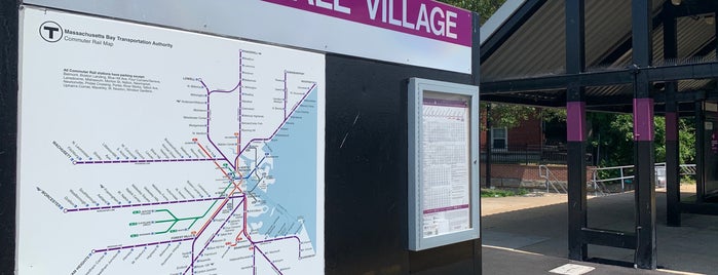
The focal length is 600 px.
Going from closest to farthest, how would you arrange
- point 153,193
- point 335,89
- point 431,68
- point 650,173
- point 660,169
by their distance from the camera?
point 153,193 < point 335,89 < point 431,68 < point 650,173 < point 660,169

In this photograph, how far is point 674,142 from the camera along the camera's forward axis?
12047mm

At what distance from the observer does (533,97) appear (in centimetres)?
1230

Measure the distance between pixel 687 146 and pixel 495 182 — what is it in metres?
8.85

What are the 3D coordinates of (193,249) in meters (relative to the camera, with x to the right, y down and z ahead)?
(-0.67, 0.46, 2.44)

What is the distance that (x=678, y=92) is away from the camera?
1157 centimetres

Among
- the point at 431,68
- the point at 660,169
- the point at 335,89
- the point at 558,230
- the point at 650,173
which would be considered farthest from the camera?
the point at 660,169

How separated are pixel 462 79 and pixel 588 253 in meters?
5.73

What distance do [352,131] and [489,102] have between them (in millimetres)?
8534

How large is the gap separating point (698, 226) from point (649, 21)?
5.73 meters

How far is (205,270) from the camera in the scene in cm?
248

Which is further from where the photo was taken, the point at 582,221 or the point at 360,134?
the point at 582,221

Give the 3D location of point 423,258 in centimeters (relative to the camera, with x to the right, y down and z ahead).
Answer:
(39, 73, 363)

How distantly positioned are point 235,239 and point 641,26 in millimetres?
7059

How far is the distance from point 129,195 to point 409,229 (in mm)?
1686

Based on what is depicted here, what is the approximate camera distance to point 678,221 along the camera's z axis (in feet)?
38.2

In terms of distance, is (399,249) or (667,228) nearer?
(399,249)

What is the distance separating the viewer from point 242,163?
2.61 meters

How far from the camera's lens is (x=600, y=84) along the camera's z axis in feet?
26.6

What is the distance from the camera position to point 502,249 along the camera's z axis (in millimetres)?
9055

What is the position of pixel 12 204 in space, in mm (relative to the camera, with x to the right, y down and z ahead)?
(-1134, 220, 1961)

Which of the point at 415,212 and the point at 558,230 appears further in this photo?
the point at 558,230

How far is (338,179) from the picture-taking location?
3086mm
